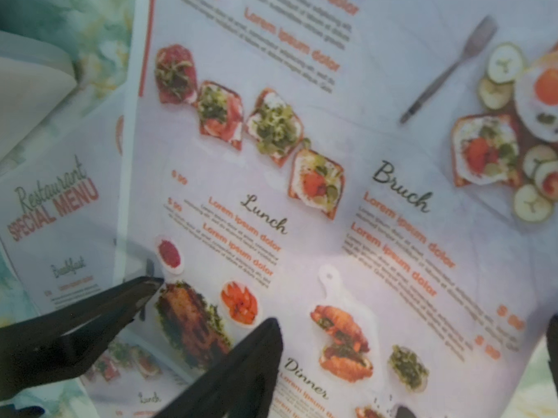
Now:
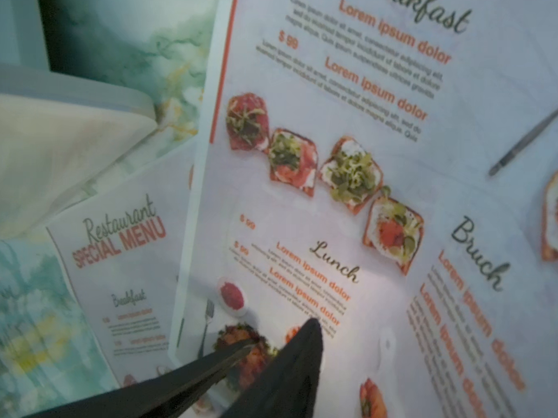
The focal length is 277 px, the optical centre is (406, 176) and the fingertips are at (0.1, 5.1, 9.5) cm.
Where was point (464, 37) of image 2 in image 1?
out of view
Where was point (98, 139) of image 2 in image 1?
[20, 99]
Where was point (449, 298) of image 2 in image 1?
[383, 226]
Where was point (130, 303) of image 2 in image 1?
[70, 272]
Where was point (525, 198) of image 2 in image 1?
[435, 141]
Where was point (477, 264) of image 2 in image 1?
[403, 196]
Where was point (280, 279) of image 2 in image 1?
[213, 234]
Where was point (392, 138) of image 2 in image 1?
[309, 90]
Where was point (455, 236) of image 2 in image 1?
[377, 178]
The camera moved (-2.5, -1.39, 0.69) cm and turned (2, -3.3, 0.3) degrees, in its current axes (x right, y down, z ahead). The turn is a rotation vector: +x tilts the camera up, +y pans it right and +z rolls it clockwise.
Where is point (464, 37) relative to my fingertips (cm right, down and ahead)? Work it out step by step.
In image 1: out of view, so can't triangulate
Estimated depth ≈ 8.5 cm
Right of the camera ≈ 1.8 cm
Down from the camera ≈ -4.0 cm
Offset = (right, down, depth) − fingertips = (1.8, -4.0, 8.5) − (0.1, 5.1, 9.5) = (1.7, -9.1, -1.0) cm
Between the fingers? no
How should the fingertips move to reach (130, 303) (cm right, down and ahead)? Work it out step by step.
In image 1: (70, 272)
Lens distortion: small
Without the rotation = (70, 272) rotated by (-2, 3.3, -0.3) degrees = (104, 278)
Parallax in x = 104 − 130 = -26 px
Pixels from centre = 104 − 406 = -302 px
Depth = (focal length × move right − pixels from centre × move ahead) ÷ parallax = (277 × (-2.5) − (-302) × 0.69) ÷ (-26) = (-692.5 − (-208.38)) ÷ (-26) = -484.12 ÷ (-26) = 18.6 cm
Right of the camera ≈ -18.7 cm
Down from the camera ≈ 8.0 cm
Offset = (right, down, depth) − fingertips = (-18.7, 8.0, 18.6) − (0.1, 5.1, 9.5) = (-18.8, 2.9, 9.1) cm
Between the fingers? no
